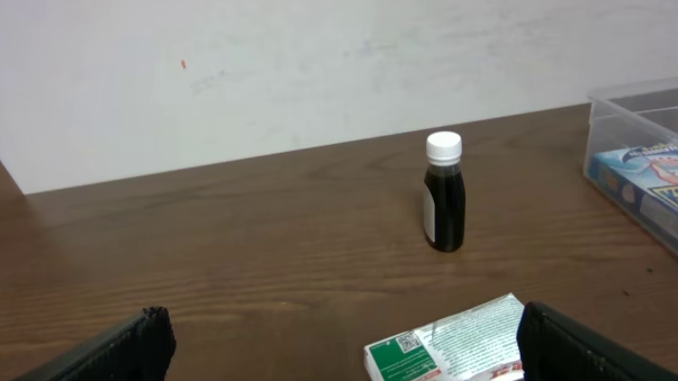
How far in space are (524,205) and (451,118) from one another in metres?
0.244

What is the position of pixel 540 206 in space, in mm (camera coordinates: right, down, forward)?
(219, 17, 397)

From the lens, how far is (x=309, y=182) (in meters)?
0.520

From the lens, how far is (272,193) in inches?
19.95

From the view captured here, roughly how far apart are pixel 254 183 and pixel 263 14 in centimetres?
24.0

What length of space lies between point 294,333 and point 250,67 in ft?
1.316

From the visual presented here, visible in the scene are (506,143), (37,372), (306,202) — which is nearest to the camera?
(37,372)

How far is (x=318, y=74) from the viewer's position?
55.8 cm

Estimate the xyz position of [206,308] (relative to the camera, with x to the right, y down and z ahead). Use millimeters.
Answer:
(-125, 111, 341)

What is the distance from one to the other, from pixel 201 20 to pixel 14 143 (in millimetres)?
382

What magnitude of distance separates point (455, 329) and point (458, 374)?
0.107 feet

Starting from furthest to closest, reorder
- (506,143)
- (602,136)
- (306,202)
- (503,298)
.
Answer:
(506,143) → (306,202) → (602,136) → (503,298)

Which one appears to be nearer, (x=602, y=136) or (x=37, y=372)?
(x=37, y=372)

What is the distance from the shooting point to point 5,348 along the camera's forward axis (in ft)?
1.093

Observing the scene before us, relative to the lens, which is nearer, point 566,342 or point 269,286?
point 566,342

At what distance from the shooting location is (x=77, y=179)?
24.64 inches

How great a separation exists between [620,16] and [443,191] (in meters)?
0.462

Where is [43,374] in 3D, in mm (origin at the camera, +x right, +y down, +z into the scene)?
(-50, 31, 60)

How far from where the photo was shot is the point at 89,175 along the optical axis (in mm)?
623

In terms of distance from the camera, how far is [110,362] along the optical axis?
71mm

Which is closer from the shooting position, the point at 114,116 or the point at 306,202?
the point at 306,202

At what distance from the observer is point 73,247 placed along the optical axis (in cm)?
46.4

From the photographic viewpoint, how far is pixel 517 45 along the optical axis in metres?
0.551
